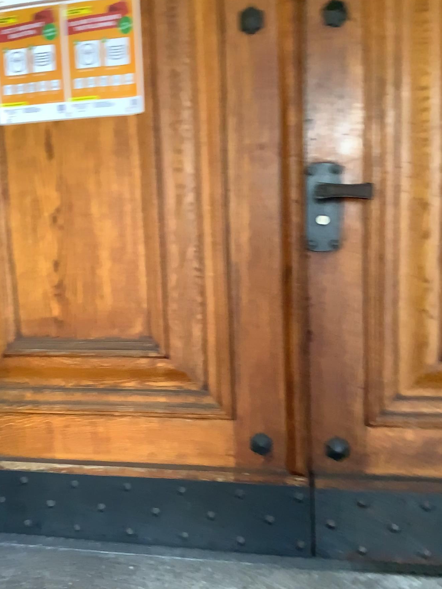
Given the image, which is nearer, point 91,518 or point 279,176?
point 279,176

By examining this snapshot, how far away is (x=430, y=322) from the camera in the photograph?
1.33 metres

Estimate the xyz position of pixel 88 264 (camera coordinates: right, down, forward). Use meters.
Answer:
(-0.37, -0.08, 1.48)

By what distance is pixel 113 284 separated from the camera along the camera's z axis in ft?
4.84

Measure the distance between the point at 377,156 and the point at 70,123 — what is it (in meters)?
0.81

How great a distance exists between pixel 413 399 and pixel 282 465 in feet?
1.29

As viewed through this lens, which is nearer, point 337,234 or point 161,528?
point 337,234

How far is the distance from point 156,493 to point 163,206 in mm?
806

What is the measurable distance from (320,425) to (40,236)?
93 centimetres

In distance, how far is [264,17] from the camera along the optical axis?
4.29ft

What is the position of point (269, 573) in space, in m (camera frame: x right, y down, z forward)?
(0.13, 0.73, 1.39)

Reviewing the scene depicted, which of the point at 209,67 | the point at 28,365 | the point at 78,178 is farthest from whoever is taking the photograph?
the point at 28,365

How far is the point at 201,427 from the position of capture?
1.49 metres

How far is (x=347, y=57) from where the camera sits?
1.30m

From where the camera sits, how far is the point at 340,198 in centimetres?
135

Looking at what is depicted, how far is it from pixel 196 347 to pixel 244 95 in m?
0.67

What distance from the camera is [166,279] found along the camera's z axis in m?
1.44

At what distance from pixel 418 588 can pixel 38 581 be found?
0.97 meters

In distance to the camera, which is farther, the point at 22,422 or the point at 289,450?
the point at 22,422

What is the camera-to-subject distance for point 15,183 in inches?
58.7

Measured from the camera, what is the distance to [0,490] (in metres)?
1.62

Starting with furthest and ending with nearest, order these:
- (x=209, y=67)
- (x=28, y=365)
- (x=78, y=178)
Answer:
(x=28, y=365), (x=78, y=178), (x=209, y=67)

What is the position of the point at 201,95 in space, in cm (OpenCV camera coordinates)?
(-5, -51, 136)
